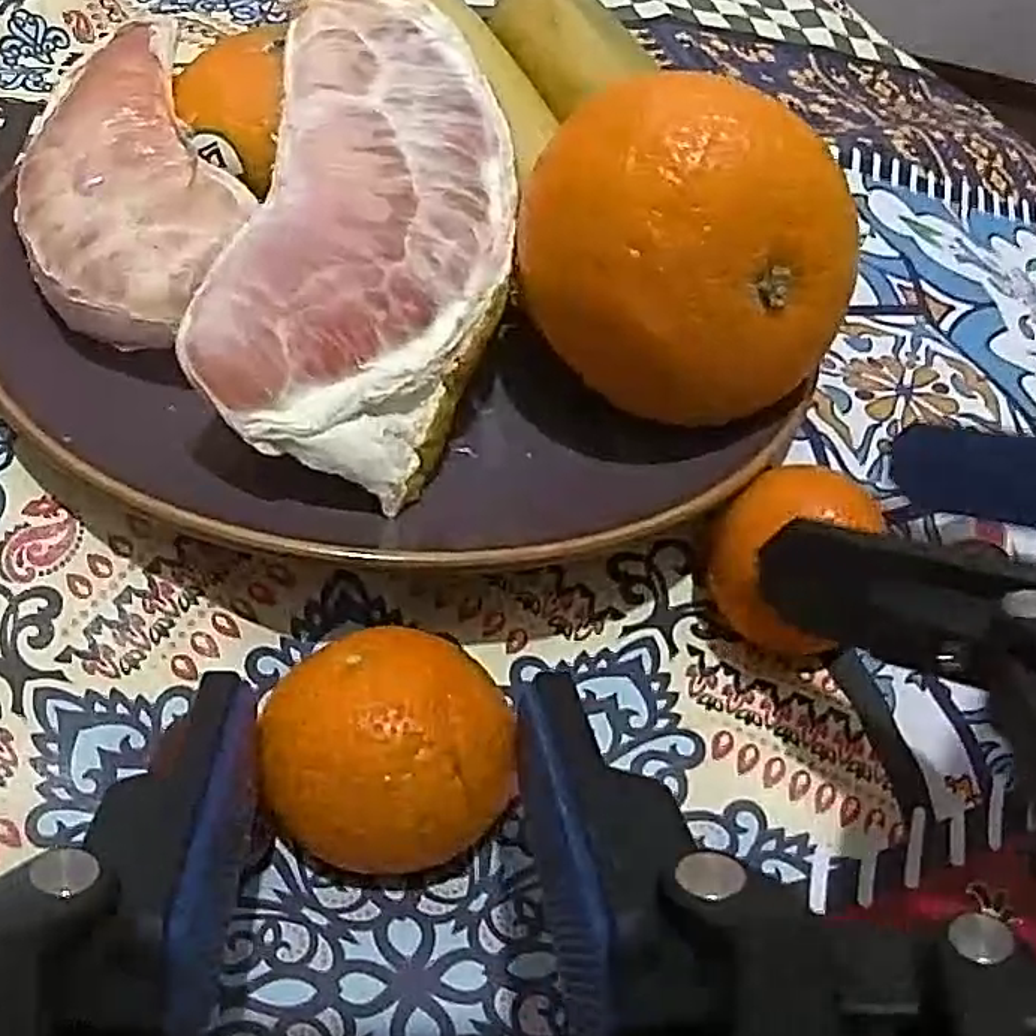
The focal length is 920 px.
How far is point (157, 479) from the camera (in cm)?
14.9
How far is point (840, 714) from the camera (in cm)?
14.4
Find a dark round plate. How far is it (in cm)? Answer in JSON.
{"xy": [544, 479], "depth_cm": 16.6}
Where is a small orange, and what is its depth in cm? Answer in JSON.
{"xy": [387, 743], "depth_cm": 11.6}
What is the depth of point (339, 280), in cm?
15.2
